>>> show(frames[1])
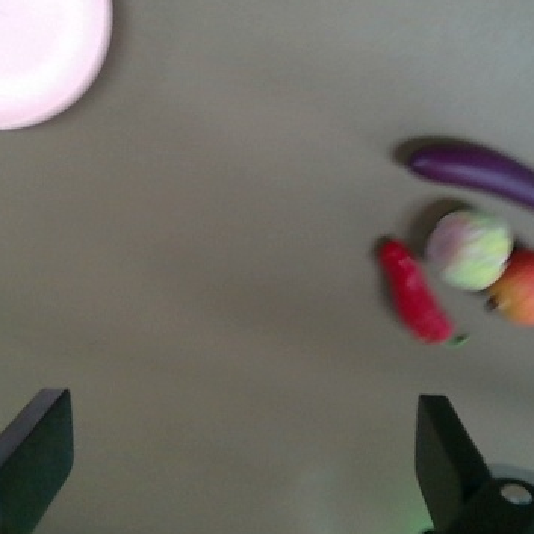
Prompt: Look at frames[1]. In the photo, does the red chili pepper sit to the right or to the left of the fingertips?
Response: right

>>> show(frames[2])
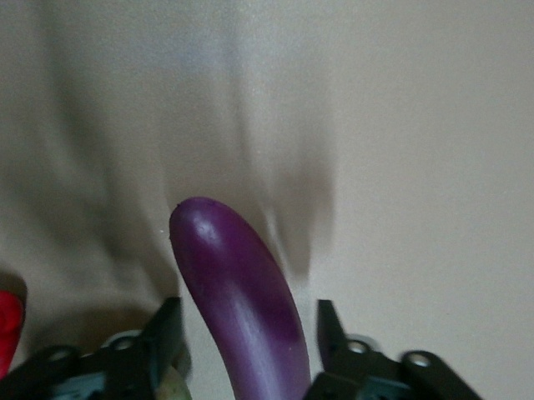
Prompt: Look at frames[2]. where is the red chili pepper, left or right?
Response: left

